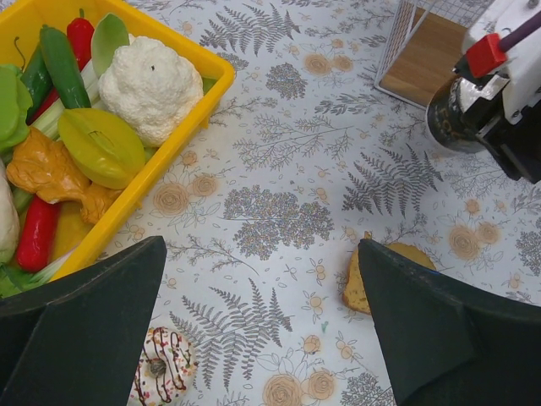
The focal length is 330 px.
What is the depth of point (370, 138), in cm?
44.9
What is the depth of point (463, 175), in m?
0.45
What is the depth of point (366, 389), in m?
0.34
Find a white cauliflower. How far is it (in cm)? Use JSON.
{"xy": [153, 85], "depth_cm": 32.2}
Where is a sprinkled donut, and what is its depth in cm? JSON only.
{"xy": [161, 372], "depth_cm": 29.3}
